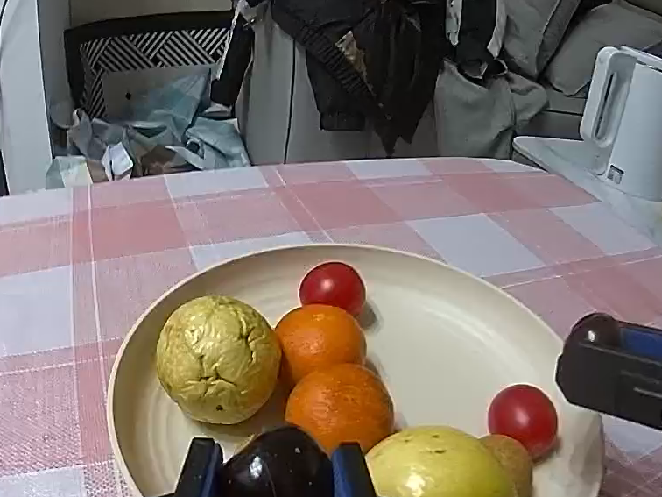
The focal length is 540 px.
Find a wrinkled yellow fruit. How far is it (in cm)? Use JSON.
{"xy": [214, 354], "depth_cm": 18.5}
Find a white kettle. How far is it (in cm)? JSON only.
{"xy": [637, 101], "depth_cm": 60.9}
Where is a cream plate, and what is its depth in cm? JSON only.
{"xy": [447, 338], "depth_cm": 25.6}
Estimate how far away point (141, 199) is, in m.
0.376
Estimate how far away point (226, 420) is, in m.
0.195
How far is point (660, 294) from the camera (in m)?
0.307
